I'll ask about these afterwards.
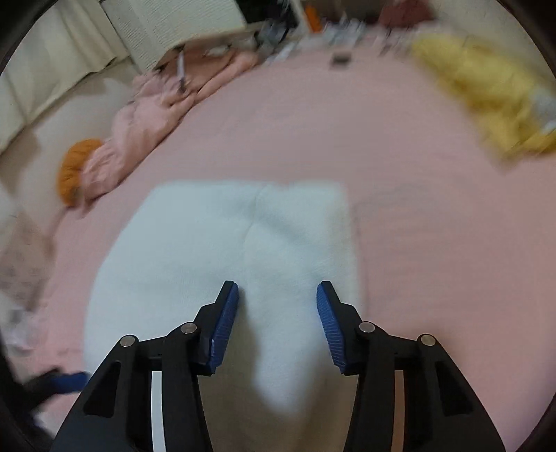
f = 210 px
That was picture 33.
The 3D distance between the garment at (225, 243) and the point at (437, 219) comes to one hundred eighty-four millimetres.
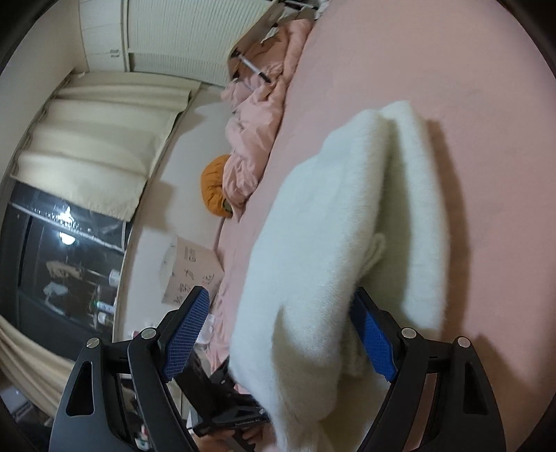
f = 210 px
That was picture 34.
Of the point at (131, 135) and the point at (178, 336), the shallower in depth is the point at (178, 336).
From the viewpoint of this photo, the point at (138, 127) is one thousand ninety-seven millimetres away.
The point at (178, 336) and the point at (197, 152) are one thousand two hundred eighty-nine millimetres apart.
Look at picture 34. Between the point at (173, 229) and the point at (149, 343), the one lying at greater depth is the point at (173, 229).
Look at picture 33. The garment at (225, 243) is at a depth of one hundred sixty-eight millimetres.
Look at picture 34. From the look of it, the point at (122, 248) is one thousand seventy-six millimetres from the camera.
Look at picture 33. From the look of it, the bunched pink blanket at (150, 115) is five hundred thirty-two millimetres from the camera.
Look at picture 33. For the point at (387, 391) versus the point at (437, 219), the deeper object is the point at (437, 219).
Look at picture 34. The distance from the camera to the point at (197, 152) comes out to one thousand one hundred sixty-three millimetres.
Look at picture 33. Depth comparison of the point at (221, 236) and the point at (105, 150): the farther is the point at (105, 150).
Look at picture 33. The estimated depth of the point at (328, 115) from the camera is three hundred seven millimetres.
